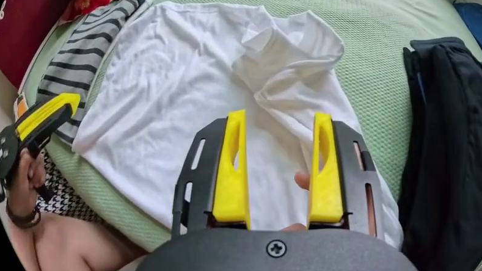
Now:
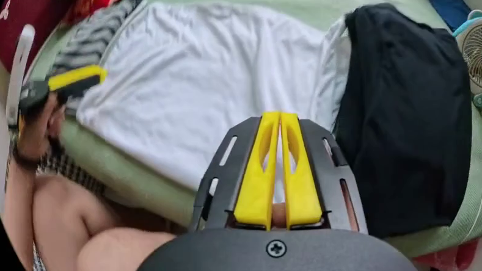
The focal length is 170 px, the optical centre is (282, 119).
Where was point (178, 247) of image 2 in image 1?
on the gripper
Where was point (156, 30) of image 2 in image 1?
[167, 36]
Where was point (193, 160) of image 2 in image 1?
hidden
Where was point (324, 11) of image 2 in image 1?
[373, 26]
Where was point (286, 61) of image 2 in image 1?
[339, 97]
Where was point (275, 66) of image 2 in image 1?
[326, 104]
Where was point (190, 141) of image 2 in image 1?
hidden
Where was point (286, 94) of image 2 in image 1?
hidden
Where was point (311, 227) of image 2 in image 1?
on the gripper
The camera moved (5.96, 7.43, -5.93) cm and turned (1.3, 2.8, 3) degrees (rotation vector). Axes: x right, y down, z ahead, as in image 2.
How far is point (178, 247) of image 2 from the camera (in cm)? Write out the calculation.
Same point in image 1: it moves with the camera, so can't triangulate
Estimated depth ≈ 4.1 cm
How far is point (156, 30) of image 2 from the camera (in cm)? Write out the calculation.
Same point in image 1: (167, 36)
Lens distortion: too large to triangulate
Estimated depth ≈ 29.2 cm
